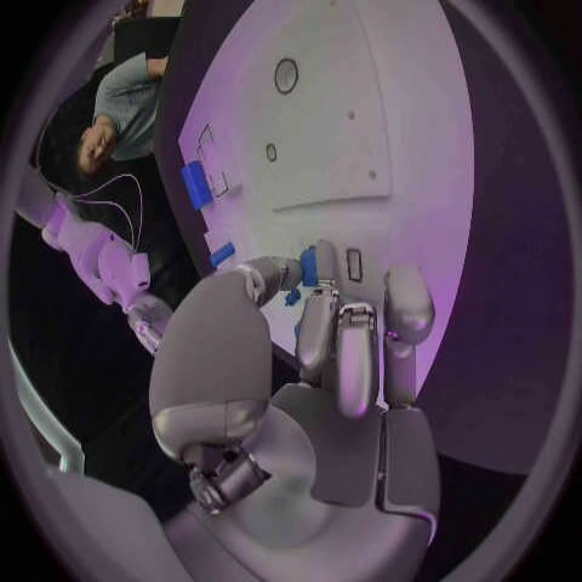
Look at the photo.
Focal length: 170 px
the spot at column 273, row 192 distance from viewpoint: 14.0 cm
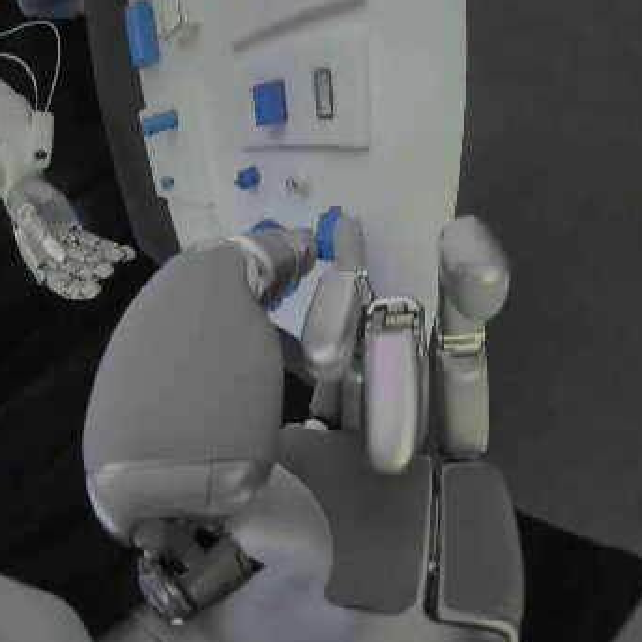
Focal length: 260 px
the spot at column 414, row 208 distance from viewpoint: 13.8 cm
